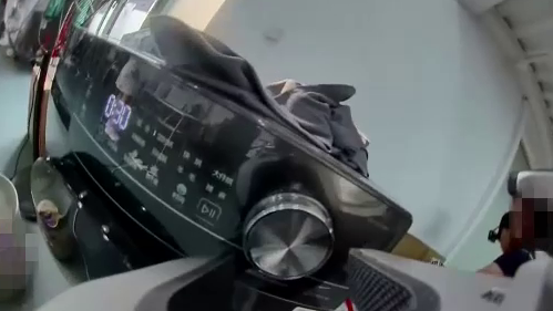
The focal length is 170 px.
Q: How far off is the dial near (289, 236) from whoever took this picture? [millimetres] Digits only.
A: 102
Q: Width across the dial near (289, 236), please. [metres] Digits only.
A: 0.06
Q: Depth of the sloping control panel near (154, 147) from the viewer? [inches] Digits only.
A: 4
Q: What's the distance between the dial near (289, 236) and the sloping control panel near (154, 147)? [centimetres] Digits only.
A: 12
